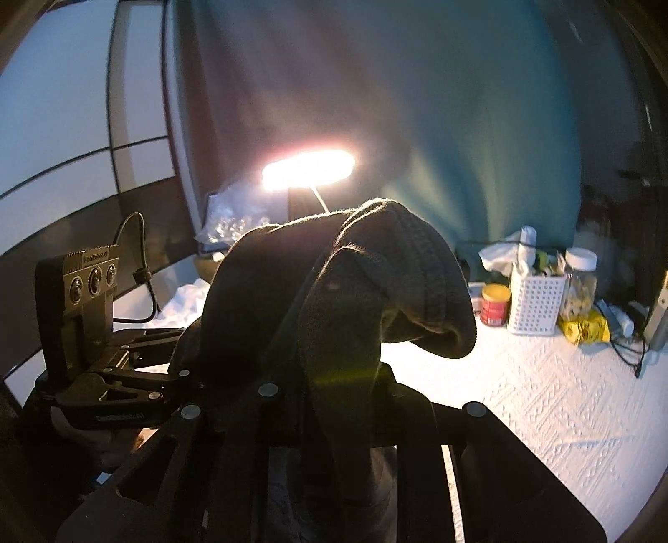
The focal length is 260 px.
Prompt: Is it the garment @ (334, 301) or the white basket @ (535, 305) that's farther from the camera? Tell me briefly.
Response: The more distant is the white basket.

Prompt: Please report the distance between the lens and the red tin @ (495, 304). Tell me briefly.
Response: Looks like 383 mm.

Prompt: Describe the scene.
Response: A dark piece of fabric is bunched up in front of the camera, held up by a black gripper. Behind it is a table with a white textured cover, holding a lit lamp, a white basket, jars and other small items. A blue-green curtain hangs at the back, and a black camera-like device with a cable is on the left.

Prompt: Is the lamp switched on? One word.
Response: Yes

